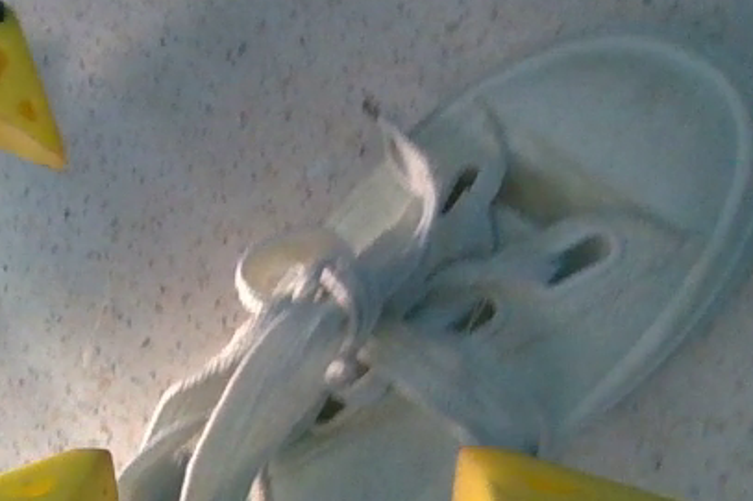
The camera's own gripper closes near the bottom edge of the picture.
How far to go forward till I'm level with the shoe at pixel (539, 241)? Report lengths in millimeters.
I'd say 89mm.

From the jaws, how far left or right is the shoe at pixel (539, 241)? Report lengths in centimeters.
That's 6.4cm right.

